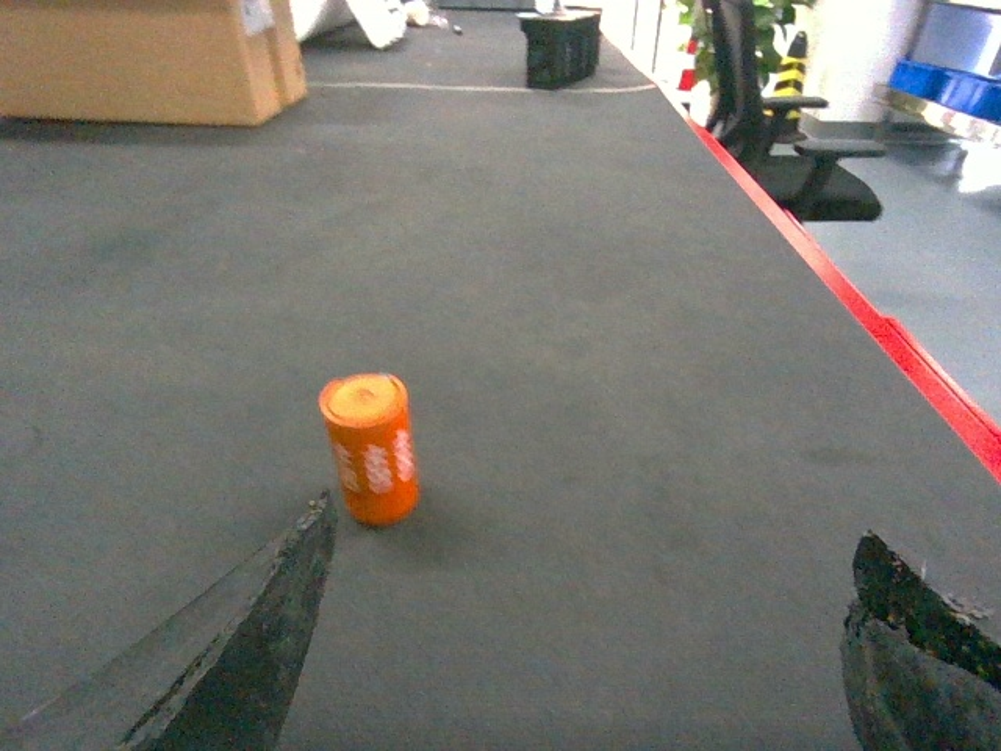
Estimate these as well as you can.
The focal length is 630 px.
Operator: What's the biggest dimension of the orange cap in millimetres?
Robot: approximately 89mm
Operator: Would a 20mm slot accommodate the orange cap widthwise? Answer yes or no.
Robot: no
